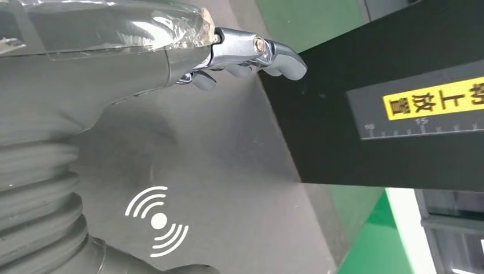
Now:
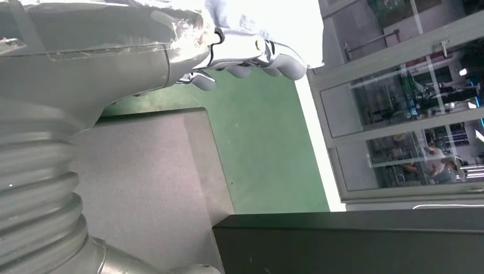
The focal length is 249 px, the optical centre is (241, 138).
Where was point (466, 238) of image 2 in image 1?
out of view
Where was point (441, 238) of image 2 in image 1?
out of view
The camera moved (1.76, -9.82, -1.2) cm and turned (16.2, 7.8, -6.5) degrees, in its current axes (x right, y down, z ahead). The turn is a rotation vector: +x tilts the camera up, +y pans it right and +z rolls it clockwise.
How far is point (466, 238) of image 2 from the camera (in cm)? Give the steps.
Match in image 1: out of view, so can't triangulate
Depth by eye ≈ 14.7 cm
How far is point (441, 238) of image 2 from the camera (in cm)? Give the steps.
Match in image 1: out of view, so can't triangulate
Depth by eye ≈ 15.5 cm
